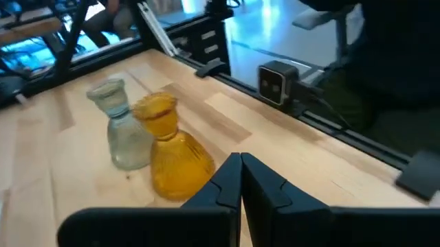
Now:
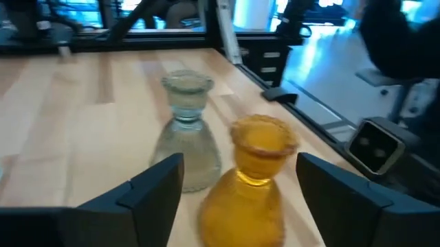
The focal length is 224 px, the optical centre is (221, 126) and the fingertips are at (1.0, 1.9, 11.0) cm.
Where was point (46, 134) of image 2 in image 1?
[26, 167]
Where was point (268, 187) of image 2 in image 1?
[181, 136]
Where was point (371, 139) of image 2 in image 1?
[267, 80]
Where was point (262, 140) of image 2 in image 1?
[158, 109]
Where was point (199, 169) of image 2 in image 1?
[145, 148]
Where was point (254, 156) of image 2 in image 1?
[154, 120]
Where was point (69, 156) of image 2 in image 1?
[49, 175]
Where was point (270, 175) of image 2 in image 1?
[174, 128]
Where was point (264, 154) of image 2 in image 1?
[157, 114]
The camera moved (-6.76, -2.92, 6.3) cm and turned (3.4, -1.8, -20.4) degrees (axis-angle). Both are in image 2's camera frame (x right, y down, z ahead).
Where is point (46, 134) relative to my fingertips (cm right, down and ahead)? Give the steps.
Match in image 1: (26, 167)
Lens distortion: small
Without the rotation = (26, 167) rotated by (-3.4, 1.8, 20.4) degrees = (33, 111)
Disparity in y = 111 − 134 = -23 px
Pixels from centre = 111 − 126 = -15 px
Depth = (focal length × move down − pixels from centre × move ahead) / disparity = (224 × (-2.92) − (-15) × 6.3) / (-23) = (-654.08 − (-94.5)) / (-23) = -559.58 / (-23) = 24.3 cm
Right of the camera ≈ -19.3 cm
Down from the camera ≈ 0.9 cm
Offset = (right, down, depth) − fingertips = (-19.3, 0.9, 24.3) − (1.0, 1.9, 11.0) = (-20.3, -1.0, 13.3) cm
Between the fingers? no
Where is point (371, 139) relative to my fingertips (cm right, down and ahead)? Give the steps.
Match in image 1: (267, 80)
Lens distortion: small
Without the rotation = (267, 80) rotated by (-3.4, 1.8, 20.4) degrees = (285, 113)
Disparity in x = 285 − 371 = -86 px
Pixels from centre = 285 − 221 = 64 px
Depth = (focal length × move right − pixels from centre × move ahead) / disparity = (224 × (-6.76) − 64 × 6.3) / (-86) = (-1514.24 − 403.2) / (-86) = -1917.44 / (-86) = 22.3 cm
Right of the camera ≈ 15.2 cm
Down from the camera ≈ 1.4 cm
Offset = (right, down, depth) − fingertips = (15.2, 1.4, 22.3) − (1.0, 1.9, 11.0) = (14.2, -0.5, 11.3) cm
Between the fingers? no
